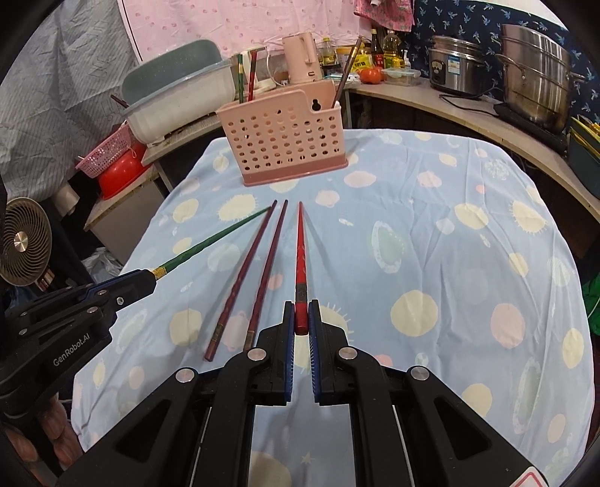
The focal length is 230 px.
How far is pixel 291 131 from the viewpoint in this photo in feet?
1.04

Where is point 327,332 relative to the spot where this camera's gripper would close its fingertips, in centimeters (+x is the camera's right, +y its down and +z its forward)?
(1.0, -0.2, -3.4)

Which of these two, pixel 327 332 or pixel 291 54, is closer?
pixel 327 332

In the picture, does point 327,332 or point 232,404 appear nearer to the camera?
point 232,404

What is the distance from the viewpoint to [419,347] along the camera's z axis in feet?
0.55

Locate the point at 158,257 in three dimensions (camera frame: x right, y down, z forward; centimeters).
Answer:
(-22.0, 0.8, 30.9)

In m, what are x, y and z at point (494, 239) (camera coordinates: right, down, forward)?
(0.233, -0.015, 0.209)

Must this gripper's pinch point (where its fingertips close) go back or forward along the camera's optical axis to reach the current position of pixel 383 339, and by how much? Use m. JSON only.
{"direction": "forward", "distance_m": 0.054}

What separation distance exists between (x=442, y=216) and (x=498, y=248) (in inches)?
3.33

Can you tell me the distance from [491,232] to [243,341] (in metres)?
0.31

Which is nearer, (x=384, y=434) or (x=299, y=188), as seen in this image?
(x=384, y=434)

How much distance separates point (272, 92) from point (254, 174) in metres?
0.15

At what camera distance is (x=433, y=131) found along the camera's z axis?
1.969 ft

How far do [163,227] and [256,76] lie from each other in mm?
743

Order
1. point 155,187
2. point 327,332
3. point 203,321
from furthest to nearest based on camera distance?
point 155,187 > point 203,321 > point 327,332

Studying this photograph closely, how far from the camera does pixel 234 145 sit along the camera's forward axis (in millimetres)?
335

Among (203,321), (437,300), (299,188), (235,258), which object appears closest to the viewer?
(437,300)

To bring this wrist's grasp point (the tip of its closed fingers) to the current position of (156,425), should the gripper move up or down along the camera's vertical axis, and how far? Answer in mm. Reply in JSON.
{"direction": "down", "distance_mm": 16}

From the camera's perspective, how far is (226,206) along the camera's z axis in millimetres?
357

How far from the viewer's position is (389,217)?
27.2 cm

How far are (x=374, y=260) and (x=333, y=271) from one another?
45 millimetres

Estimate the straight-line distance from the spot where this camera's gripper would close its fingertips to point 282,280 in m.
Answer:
0.12

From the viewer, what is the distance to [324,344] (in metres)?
0.09

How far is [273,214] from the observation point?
1.046 ft

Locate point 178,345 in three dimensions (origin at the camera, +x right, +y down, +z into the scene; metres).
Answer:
(-0.132, 0.100, 0.210)

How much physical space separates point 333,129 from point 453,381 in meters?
0.35

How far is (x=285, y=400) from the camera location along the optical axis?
0.217 ft
